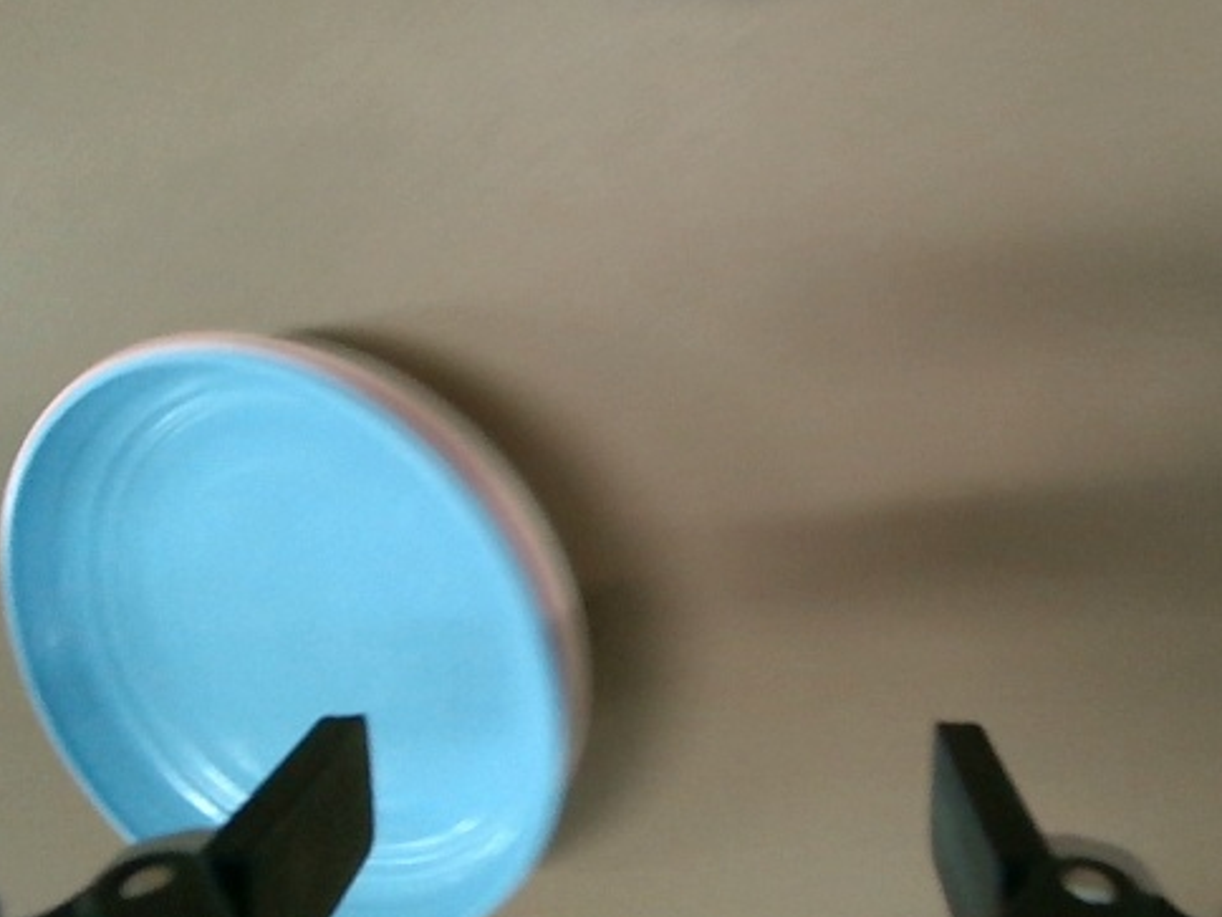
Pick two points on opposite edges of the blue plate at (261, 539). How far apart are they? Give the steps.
Actual size ≈ 19.0 cm
Edges: (15, 467), (566, 775)
Size in pixels = sqrt((566 - 15)^2 + (775 - 467)^2) = 631 px
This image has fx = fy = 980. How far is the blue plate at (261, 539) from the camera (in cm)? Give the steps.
Depth = focal length * actual size / size in pixels = 980 * 19.0 / 631 = 29.5 cm
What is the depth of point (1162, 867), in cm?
29.4
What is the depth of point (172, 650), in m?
0.32
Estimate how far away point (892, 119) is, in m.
0.26
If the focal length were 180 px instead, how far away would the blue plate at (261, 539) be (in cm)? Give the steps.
Depth = focal length * actual size / size in pixels = 180 * 19.0 / 631 = 5.4 cm
